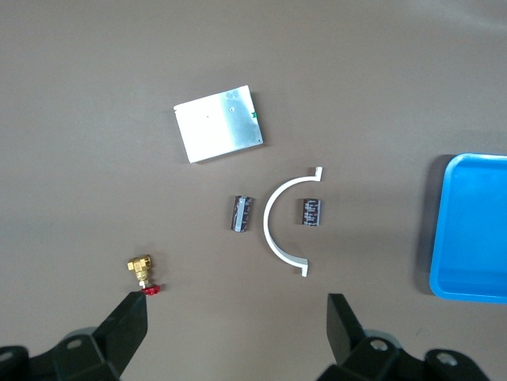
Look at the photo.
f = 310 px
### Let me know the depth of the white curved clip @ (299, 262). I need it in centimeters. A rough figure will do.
56 centimeters, roughly.

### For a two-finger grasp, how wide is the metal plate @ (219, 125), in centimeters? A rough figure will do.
Around 13 centimeters across.

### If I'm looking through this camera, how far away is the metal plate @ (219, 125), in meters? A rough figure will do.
Close to 0.52 meters.

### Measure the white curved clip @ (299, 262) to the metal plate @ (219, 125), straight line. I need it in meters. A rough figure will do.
I get 0.28 meters.

